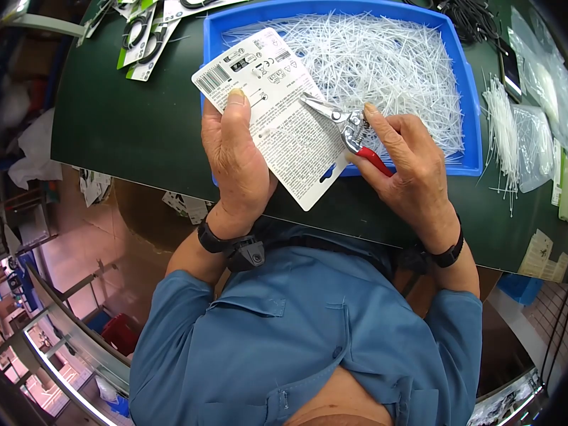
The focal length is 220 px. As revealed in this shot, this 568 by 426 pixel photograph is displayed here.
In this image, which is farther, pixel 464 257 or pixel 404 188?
pixel 464 257

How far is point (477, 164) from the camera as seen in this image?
0.777 ft

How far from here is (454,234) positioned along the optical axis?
21.8 cm

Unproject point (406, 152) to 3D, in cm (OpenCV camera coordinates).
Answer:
(11.8, -5.7, 18.0)

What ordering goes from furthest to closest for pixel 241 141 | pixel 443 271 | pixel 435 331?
pixel 443 271, pixel 435 331, pixel 241 141

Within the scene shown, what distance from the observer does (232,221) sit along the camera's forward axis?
0.725 feet

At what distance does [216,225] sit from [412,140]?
229 mm

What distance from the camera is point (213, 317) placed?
0.21 m

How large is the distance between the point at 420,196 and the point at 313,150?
0.12 metres

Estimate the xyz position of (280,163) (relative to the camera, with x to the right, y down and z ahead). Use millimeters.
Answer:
(-3, -48, 206)

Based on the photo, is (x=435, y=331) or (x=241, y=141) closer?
(x=241, y=141)

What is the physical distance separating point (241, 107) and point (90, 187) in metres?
1.19

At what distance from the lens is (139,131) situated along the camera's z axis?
32.9cm

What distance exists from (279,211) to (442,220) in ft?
0.76

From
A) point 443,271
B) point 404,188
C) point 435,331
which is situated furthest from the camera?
point 443,271

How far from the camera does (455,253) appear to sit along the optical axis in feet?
0.74

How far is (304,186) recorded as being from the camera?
227 mm

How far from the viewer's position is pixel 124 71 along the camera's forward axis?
294 millimetres

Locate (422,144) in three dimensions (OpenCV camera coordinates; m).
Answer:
(0.137, -0.067, 0.176)

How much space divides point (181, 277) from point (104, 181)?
0.95 m

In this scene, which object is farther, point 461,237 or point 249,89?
point 461,237

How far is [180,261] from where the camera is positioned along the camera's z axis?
299 millimetres

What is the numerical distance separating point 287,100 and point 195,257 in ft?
0.77
